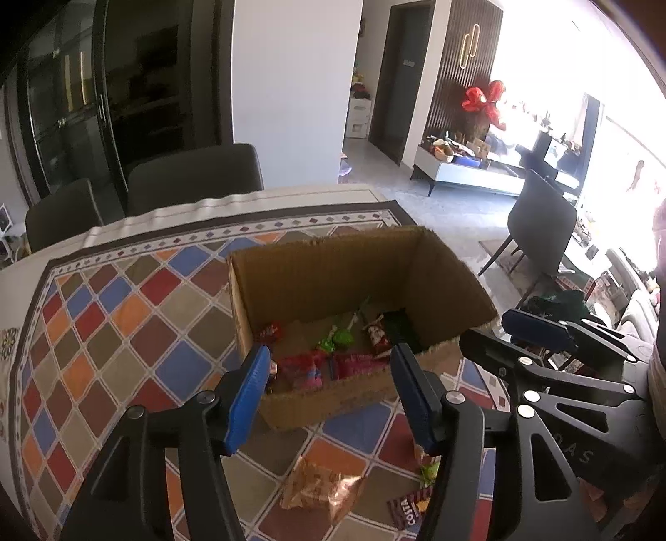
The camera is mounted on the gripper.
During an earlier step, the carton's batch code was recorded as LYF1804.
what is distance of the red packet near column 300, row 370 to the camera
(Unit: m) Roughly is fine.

0.28 m

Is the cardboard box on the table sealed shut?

No, the box is open at the top.

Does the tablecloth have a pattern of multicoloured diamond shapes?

Yes, it does.

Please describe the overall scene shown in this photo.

A black gripper with blue pads is positioned over a table covered with a patterned cloth. An open cardboard box holding several colourful wrapped items stands on the table, and a few more wrapped items lie outside it. Dark chairs and a brightly lit living area are visible in the background.

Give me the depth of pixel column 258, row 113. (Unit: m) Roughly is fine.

1.02 m

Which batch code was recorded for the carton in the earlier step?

LYF1804

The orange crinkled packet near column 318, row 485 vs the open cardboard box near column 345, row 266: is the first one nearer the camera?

yes

